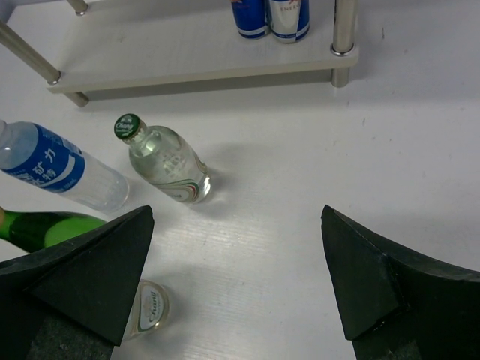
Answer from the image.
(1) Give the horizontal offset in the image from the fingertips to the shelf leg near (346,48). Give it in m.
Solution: 0.129 metres to the right to line up with the shelf leg near (346,48).
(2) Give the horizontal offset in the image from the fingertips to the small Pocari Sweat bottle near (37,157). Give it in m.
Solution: 0.216 metres to the left to line up with the small Pocari Sweat bottle near (37,157).
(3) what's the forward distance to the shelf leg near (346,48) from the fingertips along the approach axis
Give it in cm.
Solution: Roughly 28.1 centimetres ahead of the tips.
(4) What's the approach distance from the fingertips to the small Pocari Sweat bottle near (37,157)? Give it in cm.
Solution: 13.1 centimetres in the pointing direction.
